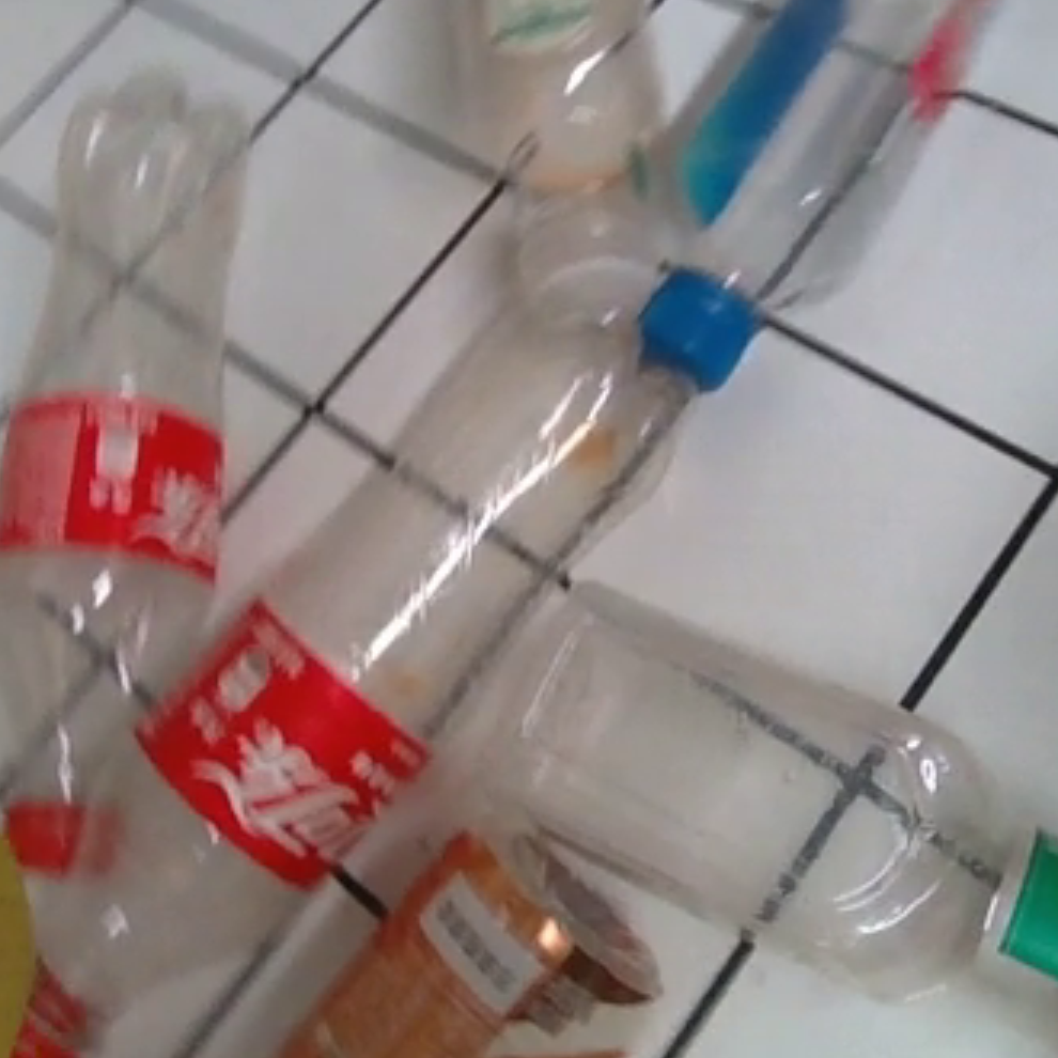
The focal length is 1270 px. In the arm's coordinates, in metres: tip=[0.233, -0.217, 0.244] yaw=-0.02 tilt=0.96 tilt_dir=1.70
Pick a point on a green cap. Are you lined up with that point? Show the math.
Green cap: pixel (1049, 934)
Where the gripper would land if it went straight down: (770, 1037)
Error right in the picture ≈ 0.060 m
Error up in the picture ≈ 0.016 m
Picture right, in the arm's axes = (cos(yaw), sin(yaw)) = (cos(-0.02), sin(-0.02)) = (1.000, -0.020)
Picture up, in the arm's axes = (-sin(yaw), cos(yaw)) = (0.020, 1.000)
Move = error right × picture right + error up × picture up = 0.060 × (1.000, -0.020) + 0.016 × (0.020, 1.000) = (0.060, 0.015) m
New position = tip + move = (0.233, -0.217) + (0.060, 0.015) = (0.293, -0.202) m
Distance to move = √(0.060² + 0.015²) = 0.062 m
Lined up (within 0.02 m)? 0.062 ≥ 0.02, so no
